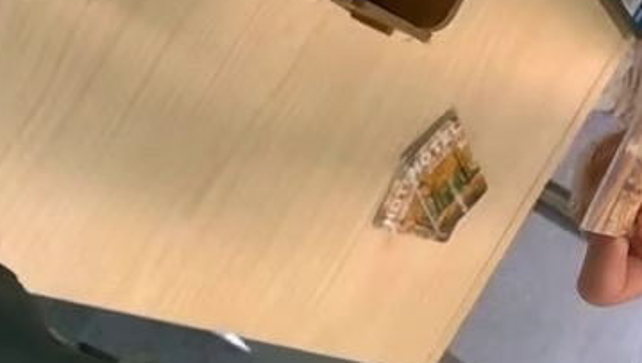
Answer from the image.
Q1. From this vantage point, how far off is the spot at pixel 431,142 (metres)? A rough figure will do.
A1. Around 0.52m.

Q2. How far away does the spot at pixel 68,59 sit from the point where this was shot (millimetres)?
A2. 360mm, roughly.

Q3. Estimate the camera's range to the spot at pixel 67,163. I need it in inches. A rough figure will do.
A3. Looks like 15in.

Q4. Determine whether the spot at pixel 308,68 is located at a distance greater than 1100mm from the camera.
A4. Nope

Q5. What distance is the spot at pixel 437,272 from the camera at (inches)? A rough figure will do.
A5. Close to 23in.

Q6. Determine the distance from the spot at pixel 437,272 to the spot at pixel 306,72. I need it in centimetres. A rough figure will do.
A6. About 22cm apart.

